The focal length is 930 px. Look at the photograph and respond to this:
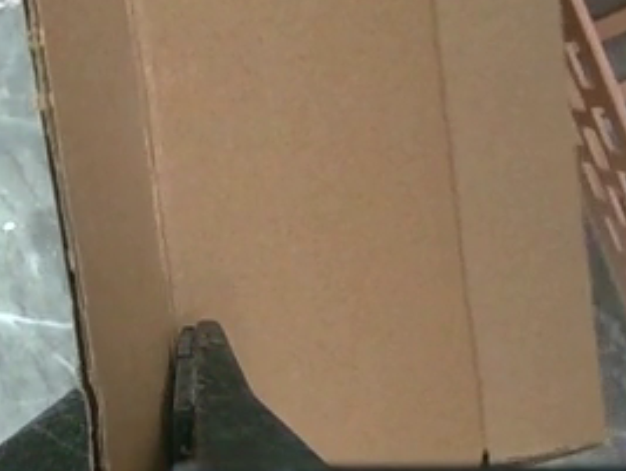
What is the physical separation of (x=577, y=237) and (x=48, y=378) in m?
0.227

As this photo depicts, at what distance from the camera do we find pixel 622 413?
358 millimetres

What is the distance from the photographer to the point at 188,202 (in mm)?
185

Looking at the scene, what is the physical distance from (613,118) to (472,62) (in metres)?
0.075

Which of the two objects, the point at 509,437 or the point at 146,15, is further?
the point at 509,437

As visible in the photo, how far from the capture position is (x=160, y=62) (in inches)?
7.09

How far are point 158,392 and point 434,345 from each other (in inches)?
4.36

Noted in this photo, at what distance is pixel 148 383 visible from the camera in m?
0.113

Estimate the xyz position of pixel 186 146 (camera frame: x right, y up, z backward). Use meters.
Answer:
(-0.026, 0.018, -0.184)

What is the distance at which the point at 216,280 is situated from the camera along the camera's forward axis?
190mm

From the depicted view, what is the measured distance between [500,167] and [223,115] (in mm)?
66

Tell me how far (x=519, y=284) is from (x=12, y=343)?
0.733 ft

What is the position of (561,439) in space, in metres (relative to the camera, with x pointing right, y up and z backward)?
(0.059, -0.049, -0.228)

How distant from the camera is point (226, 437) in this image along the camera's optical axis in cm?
9.5

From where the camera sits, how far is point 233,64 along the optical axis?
186mm

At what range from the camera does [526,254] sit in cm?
21.7

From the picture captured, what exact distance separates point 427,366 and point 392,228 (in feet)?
0.109

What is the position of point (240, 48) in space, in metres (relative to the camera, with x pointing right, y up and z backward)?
(-0.015, 0.038, -0.186)

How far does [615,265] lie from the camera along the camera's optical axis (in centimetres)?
34.0
